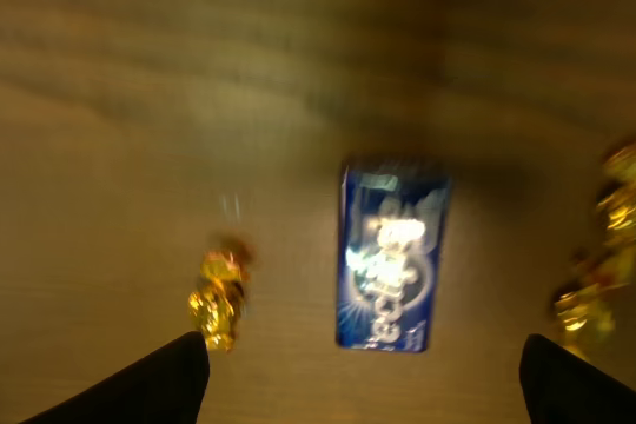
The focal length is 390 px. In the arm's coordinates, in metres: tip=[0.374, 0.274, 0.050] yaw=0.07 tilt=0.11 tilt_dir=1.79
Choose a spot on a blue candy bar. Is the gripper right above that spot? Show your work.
Blue candy bar: at (393, 256)
Where the gripper would land: (372, 256)
Offset right in the picture ≈ 0.008 m
Offset up in the picture ≈ -0.001 m
Picture right, in the arm's axes = (cos(yaw), sin(yaw)) = (cos(0.07), sin(0.07)) = (0.998, 0.070)
Picture up, in the arm's axes = (-sin(yaw), cos(yaw)) = (-0.070, 0.998)
Move = offset right × picture right + offset up × picture up = 0.008 × (0.998, 0.070) + (-0.001) × (-0.070, 0.998) = (0.008, 0.000) m
Target = tip + move = (0.374, 0.274) + (0.008, 0.000) = (0.382, 0.274) m
Length of the move = √(0.008² + 0.000²) = 0.008 m
Lined up (within 0.02 m)? 0.008 < 0.02, so yes
